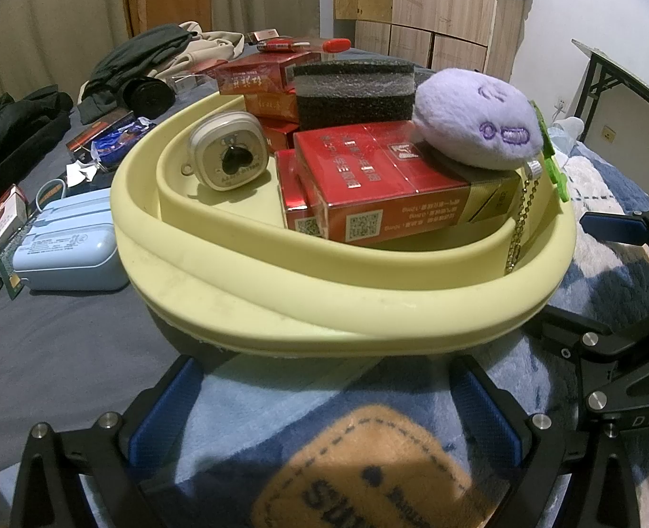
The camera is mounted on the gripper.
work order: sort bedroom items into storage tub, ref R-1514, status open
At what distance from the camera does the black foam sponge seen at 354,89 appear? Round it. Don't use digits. Four inches.
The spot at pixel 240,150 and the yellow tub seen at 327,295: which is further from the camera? The spot at pixel 240,150.
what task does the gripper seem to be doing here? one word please tidying
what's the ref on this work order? the ref is R-1514.
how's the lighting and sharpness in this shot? indoor light, fairly sharp
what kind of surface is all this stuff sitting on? it's on a bed with grey and blue patterned bedding.
